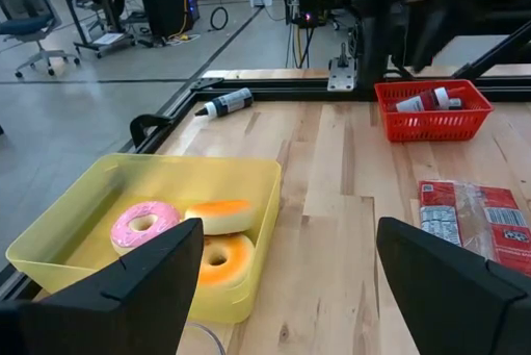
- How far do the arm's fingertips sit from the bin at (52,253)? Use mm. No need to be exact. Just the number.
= 375
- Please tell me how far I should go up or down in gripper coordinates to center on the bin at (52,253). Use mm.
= 163 down
